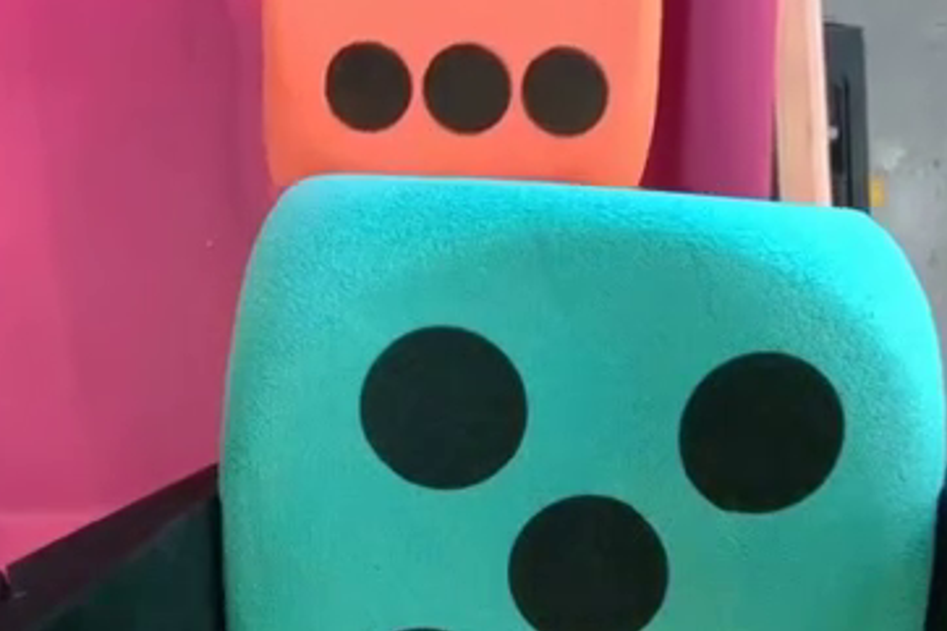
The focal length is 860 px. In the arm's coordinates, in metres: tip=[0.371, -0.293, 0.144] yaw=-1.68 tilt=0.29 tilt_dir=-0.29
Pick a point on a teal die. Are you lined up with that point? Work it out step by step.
Teal die: pixel (587, 420)
Where the gripper would land: (585, 505)
Error right in the image: about -0.003 m
Error up in the image: about 0.014 m
Image right, in the arm's axes = (cos(yaw), sin(yaw)) = (cos(-1.68), sin(-1.68)) = (-0.109, -0.994)
Image up, in the arm's axes = (-sin(yaw), cos(yaw)) = (0.994, -0.109)
Move = error right * image right + error up * image up = -0.003 * (-0.109, -0.994) + 0.014 * (0.994, -0.109) = (0.014, 0.001) m
Target = tip + move = (0.371, -0.293) + (0.014, 0.001) = (0.385, -0.292) m
Length of the move = sqrt(0.014^2 + 0.001^2) = 0.014 m
Lined up (within 0.02 m)? 0.014 < 0.02, so yes
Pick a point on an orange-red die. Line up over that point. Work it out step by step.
Orange-red die: pixel (464, 6)
Where the gripper would land: (585, 505)
Error right in the image: about -0.014 m
Error up in the image: about 0.081 m
Image right, in the arm's axes = (cos(yaw), sin(yaw)) = (cos(-1.68), sin(-1.68)) = (-0.109, -0.994)
Image up, in the arm's axes = (-sin(yaw), cos(yaw)) = (0.994, -0.109)
Move = error right * image right + error up * image up = -0.014 * (-0.109, -0.994) + 0.081 * (0.994, -0.109) = (0.082, 0.005) m
Target = tip + move = (0.371, -0.293) + (0.082, 0.005) = (0.453, -0.288) m
Length of the move = sqrt(0.082^2 + 0.005^2) = 0.082 m
Already lined up (within 0.02 m)? 0.082 >= 0.02, so no
